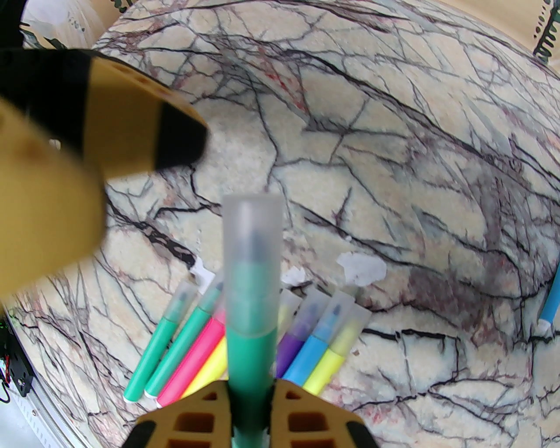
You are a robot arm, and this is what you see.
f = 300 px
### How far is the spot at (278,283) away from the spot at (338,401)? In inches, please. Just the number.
6.3

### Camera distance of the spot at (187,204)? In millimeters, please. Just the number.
252

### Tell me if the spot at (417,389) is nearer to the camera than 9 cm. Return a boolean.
False

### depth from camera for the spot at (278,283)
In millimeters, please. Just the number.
73

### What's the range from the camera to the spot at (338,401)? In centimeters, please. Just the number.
17.4

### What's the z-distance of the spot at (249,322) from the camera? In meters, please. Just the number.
0.071

